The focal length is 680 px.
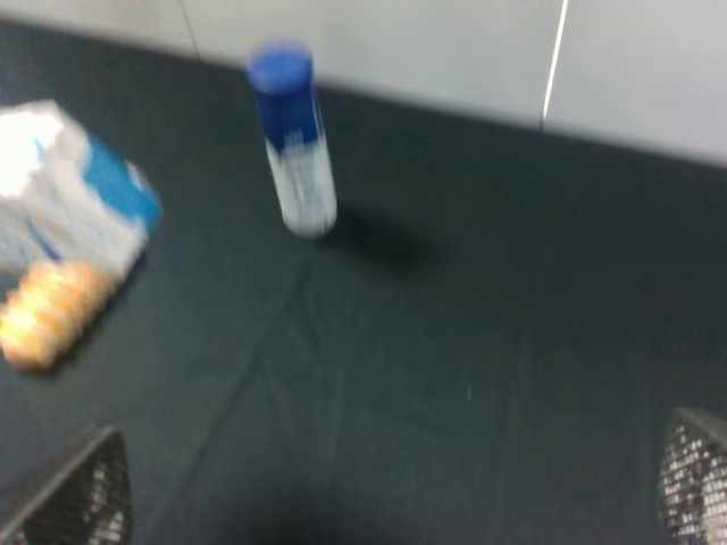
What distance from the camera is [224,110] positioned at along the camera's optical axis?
69.8 cm

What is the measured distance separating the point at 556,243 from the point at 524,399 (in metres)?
0.151

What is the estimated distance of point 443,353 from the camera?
52.3 cm

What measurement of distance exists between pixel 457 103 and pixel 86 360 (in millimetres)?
434

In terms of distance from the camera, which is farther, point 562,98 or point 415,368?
point 562,98

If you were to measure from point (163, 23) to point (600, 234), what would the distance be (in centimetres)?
55.3

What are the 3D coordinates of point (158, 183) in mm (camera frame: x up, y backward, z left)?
(88, -651, 191)

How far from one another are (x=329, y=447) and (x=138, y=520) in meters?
0.135

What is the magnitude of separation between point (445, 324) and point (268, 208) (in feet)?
0.639

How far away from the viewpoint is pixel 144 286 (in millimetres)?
574

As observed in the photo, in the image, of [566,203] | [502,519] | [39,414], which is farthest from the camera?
[566,203]

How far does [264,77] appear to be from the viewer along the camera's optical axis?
492mm

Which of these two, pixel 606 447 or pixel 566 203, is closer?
pixel 606 447

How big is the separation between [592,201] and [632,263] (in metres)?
0.073

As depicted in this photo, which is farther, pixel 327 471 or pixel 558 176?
pixel 558 176

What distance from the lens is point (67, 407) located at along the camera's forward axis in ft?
1.670

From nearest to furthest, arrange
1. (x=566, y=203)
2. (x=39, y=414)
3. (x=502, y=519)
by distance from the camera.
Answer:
1. (x=502, y=519)
2. (x=39, y=414)
3. (x=566, y=203)

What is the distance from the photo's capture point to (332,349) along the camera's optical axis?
53.1 centimetres

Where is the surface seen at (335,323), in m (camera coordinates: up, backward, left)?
(-0.037, -0.545, 0.020)

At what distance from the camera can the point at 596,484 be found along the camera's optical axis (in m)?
0.457

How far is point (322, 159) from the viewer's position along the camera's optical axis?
558 mm

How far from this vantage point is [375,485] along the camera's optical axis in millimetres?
465

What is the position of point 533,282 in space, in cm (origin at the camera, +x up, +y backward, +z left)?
(-0.5, -55.8, -14.1)
